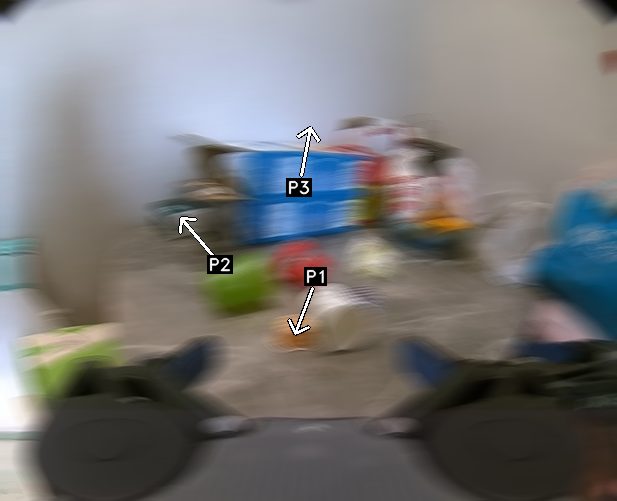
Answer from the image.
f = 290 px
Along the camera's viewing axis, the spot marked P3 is 85.3 centimetres out.
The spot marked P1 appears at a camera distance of 35.3 centimetres.
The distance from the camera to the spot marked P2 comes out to 60.4 centimetres.
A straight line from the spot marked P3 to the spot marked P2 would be 51.5 centimetres long.
